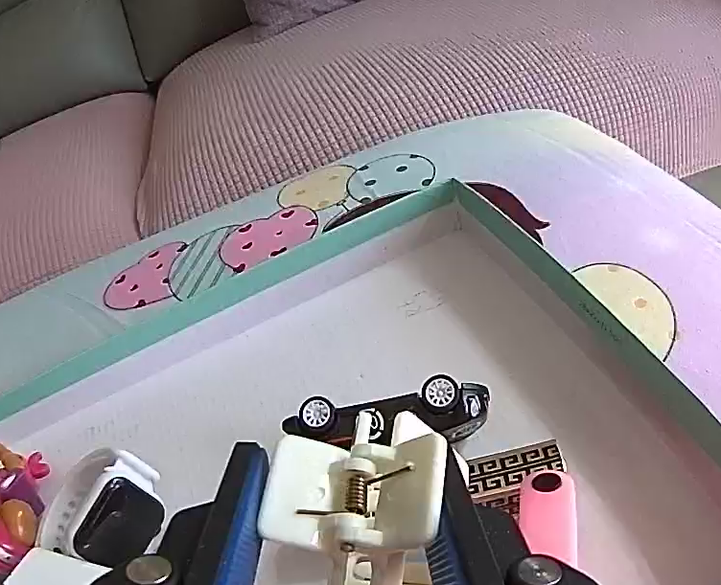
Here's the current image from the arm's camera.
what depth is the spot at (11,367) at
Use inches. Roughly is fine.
13 in
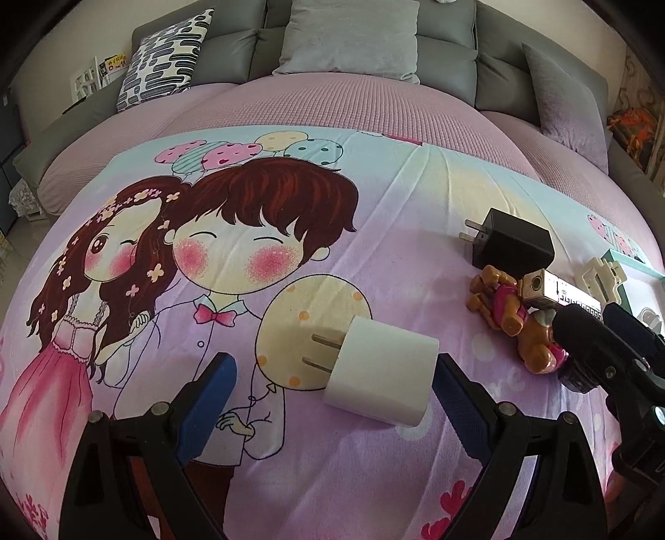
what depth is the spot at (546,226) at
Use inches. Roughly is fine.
8 in
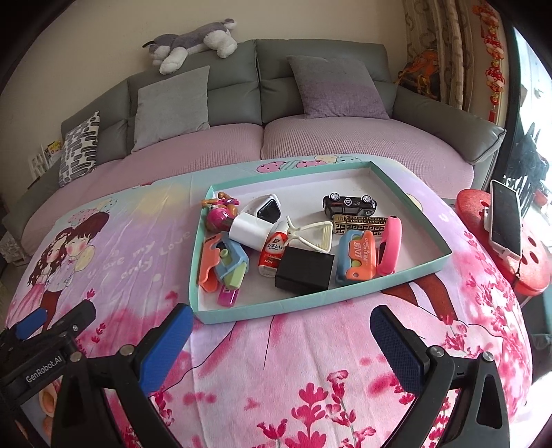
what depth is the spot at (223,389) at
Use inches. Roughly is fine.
6 in
